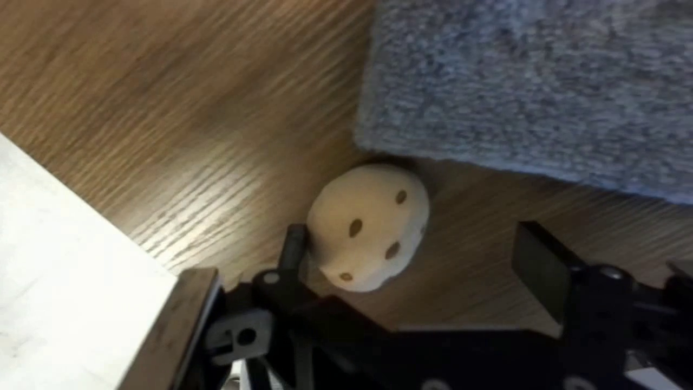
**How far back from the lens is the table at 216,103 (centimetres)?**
15.5

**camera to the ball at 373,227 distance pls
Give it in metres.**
0.143

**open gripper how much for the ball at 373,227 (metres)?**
0.044

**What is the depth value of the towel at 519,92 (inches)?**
4.9

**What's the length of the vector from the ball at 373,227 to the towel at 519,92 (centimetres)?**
6.5

